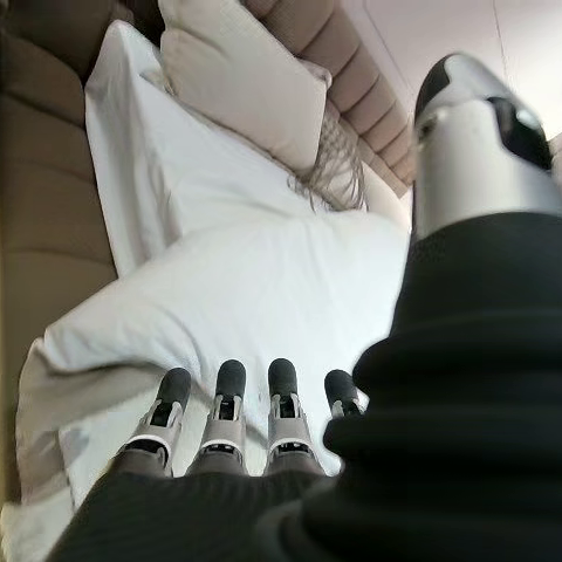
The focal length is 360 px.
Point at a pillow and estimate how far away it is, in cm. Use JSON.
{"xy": [227, 69], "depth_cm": 86.7}
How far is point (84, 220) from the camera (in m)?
0.664
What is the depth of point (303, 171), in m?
1.152
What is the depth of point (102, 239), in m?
0.667
